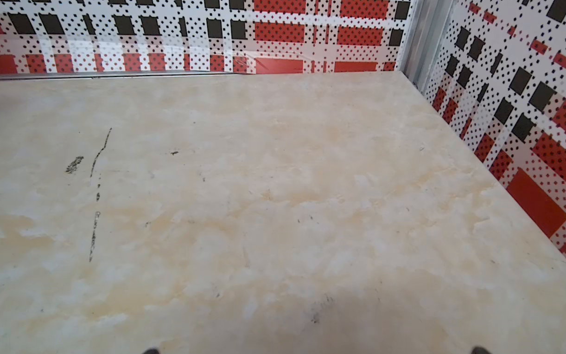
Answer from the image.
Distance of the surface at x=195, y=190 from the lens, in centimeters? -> 26.8cm
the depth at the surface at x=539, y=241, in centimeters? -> 25.1cm
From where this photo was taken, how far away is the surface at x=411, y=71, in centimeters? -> 45.2cm
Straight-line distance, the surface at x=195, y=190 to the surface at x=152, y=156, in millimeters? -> 63mm
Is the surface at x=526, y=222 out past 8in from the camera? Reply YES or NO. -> YES
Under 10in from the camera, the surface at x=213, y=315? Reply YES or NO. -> YES
